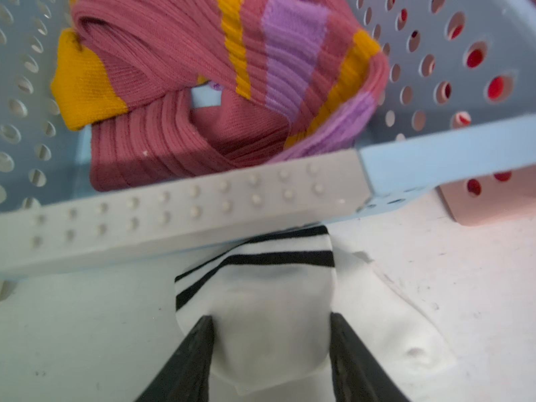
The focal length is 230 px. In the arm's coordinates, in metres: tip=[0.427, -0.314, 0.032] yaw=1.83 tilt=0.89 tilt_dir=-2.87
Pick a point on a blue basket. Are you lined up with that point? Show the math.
Blue basket: at (476, 153)
Spot straight below the gripper: (271, 325)
Offset right in the image ≈ 0.047 m
Offset up in the image ≈ 0.036 m
Image right, in the arm's axes = (cos(yaw), sin(yaw)) = (cos(1.83), sin(1.83)) = (-0.256, 0.967)
Image up, in the arm's axes = (-sin(yaw), cos(yaw)) = (-0.967, -0.256)
Move = offset right · image right + offset up · image up = 0.047 · (-0.256, 0.967) + 0.036 · (-0.967, -0.256) = (-0.047, 0.036) m
New position = tip + move = (0.427, -0.314) + (-0.047, 0.036) = (0.380, -0.278) m
Distance to move = √((-0.047)² + 0.036²) = 0.059 m
Lined up (within 0.02 m)? 0.059 ≥ 0.02, so no
